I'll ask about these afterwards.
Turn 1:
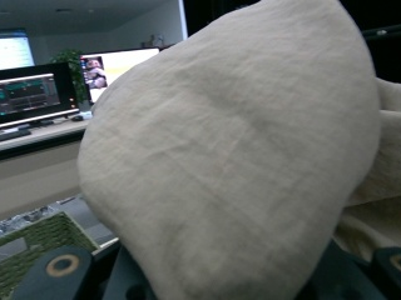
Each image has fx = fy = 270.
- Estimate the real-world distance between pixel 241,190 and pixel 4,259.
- 59.5 cm
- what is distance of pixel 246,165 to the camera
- 6.2 cm
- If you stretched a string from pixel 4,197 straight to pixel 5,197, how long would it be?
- 0.6 cm
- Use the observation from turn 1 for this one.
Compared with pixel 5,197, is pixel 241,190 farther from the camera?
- no
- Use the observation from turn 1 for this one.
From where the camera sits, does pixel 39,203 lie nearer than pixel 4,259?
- no
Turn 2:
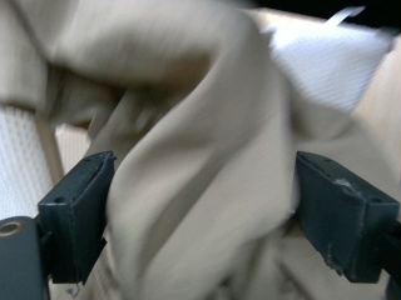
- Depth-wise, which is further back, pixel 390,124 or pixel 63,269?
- pixel 390,124
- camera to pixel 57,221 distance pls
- 6.0 cm
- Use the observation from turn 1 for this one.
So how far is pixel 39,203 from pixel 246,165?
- 169.5 cm
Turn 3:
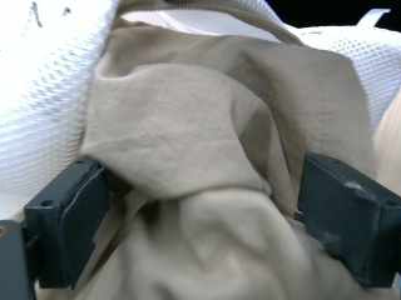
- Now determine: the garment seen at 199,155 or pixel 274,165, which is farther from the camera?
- pixel 274,165
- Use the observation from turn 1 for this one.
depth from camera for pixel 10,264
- 48.4 cm
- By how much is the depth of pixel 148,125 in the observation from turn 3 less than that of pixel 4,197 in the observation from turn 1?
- 128.5 cm
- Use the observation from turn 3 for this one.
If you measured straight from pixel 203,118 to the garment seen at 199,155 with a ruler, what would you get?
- 1.2 cm
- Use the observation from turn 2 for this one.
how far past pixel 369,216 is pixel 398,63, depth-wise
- 25.6 cm
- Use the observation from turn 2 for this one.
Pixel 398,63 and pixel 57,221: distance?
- 38.3 cm
